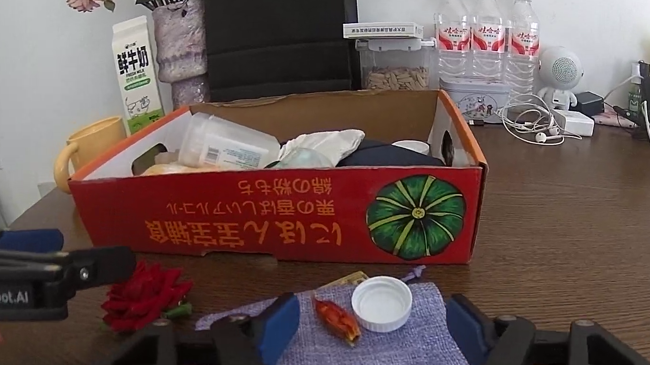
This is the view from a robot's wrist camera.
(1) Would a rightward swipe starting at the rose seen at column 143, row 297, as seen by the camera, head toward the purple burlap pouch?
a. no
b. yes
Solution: b. yes
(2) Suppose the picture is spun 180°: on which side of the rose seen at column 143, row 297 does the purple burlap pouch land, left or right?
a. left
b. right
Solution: a. left
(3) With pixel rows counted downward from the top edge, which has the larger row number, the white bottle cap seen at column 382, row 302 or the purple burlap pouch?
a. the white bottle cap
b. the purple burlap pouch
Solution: b. the purple burlap pouch
